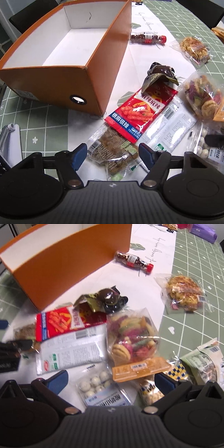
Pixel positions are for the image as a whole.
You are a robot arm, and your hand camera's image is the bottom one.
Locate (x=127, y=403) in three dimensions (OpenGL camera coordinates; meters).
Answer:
(0.021, -0.092, -0.168)

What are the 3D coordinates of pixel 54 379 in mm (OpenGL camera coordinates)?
(-47, -35, -98)

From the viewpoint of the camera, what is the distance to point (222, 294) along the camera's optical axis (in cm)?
28.3

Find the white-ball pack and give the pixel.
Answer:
[95,384]

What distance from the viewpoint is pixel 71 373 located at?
0.207 m

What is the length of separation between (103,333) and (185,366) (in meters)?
0.159

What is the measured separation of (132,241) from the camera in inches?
14.09

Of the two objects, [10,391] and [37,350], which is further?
[37,350]

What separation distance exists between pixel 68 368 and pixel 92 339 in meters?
0.062

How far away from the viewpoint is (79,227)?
347 millimetres

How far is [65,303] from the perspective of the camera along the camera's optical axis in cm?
25.8

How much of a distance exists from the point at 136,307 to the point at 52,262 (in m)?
0.179

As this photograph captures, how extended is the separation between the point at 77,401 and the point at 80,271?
0.829ft

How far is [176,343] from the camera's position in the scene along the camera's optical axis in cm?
22.7

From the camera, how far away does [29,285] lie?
0.603 feet

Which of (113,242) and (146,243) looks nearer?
(113,242)

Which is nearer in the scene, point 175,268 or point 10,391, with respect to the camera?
point 10,391

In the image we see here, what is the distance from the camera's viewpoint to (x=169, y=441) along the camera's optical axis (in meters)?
0.033
